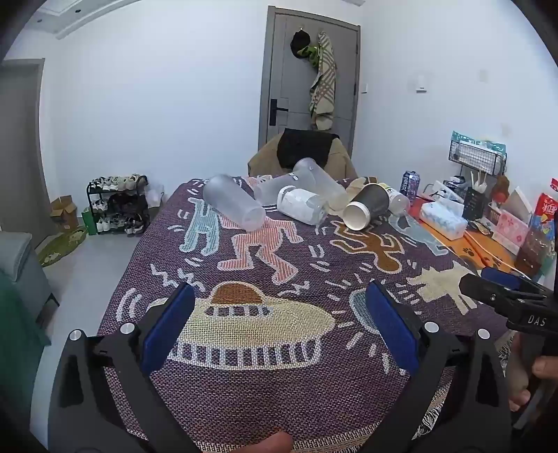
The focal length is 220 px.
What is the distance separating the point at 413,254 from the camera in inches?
15.30

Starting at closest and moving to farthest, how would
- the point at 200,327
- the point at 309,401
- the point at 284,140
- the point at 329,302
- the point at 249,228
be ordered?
the point at 309,401 < the point at 200,327 < the point at 329,302 < the point at 249,228 < the point at 284,140

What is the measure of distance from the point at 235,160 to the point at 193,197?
1391mm

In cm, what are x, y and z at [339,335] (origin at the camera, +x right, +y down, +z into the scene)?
(7.4, 13.6, 22.8)

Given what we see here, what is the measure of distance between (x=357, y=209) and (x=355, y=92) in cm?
182.6

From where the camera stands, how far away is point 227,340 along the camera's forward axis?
213mm

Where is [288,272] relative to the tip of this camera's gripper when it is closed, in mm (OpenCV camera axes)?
(16, 42, 200)

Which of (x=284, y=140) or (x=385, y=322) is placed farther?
(x=284, y=140)

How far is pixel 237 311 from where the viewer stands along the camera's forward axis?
25.2 centimetres

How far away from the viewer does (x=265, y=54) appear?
55.37 inches

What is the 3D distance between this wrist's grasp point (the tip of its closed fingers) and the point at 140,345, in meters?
0.090

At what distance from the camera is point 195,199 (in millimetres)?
542

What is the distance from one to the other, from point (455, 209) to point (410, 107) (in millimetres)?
1043

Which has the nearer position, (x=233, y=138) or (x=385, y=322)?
(x=385, y=322)

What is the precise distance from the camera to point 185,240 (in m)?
0.382

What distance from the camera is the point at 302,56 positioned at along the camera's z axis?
1.460 m

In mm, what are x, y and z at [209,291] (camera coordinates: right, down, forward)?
(-99, 97, 282)

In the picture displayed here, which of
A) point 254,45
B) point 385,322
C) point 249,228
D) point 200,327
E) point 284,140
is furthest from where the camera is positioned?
point 254,45

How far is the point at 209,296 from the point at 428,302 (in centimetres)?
33.7

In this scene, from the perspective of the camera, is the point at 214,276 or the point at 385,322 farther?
the point at 214,276

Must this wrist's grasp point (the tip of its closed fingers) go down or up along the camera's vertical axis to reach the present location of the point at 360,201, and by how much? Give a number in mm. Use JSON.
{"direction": "up", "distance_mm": 82}

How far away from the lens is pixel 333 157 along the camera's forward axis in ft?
3.426

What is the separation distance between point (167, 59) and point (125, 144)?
87.5 centimetres

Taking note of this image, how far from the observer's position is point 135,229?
1656 millimetres

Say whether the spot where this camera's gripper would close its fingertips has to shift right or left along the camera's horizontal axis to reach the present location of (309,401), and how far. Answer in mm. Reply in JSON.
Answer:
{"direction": "right", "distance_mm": 30}

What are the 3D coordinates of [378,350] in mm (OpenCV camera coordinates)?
(120, 153, 204)

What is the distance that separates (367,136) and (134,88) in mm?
2156
